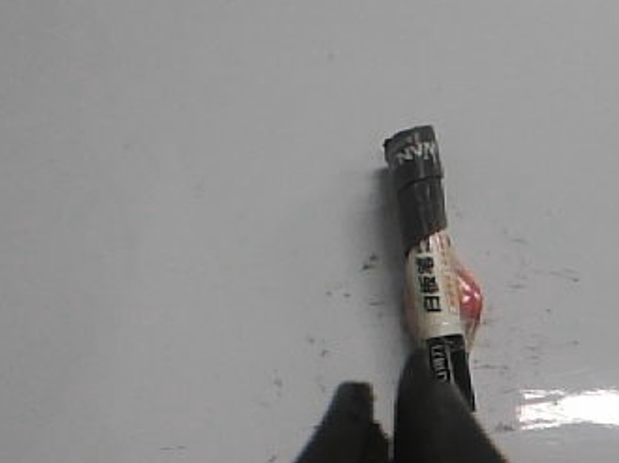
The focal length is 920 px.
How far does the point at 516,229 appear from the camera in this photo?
1.166ft

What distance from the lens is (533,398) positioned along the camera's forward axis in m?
0.338

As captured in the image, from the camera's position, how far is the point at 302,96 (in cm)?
38.3

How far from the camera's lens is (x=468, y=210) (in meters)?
0.360

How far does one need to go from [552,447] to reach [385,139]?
0.137 m

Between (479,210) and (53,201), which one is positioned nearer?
(479,210)

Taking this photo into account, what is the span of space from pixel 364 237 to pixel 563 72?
4.17 inches

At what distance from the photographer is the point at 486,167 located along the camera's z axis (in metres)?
0.363

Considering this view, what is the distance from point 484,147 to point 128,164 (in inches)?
5.73

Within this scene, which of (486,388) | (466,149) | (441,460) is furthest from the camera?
(466,149)

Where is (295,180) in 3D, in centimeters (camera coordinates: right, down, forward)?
(-0.6, -2.0, 37.4)

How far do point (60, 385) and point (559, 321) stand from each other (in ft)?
0.635

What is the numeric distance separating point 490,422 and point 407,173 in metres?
0.098

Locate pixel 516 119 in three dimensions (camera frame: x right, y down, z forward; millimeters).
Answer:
(84, -46, 367)

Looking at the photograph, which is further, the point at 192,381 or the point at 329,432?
the point at 192,381

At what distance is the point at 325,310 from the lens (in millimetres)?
359

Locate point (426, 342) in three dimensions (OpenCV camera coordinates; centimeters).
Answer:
(4.2, 4.0, 32.6)

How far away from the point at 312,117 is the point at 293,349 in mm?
96

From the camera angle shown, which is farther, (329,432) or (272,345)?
(272,345)

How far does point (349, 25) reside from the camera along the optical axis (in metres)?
0.387

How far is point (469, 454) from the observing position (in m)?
0.100

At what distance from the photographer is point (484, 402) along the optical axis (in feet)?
1.119

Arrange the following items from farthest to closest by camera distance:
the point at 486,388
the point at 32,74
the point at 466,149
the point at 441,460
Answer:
the point at 32,74
the point at 466,149
the point at 486,388
the point at 441,460
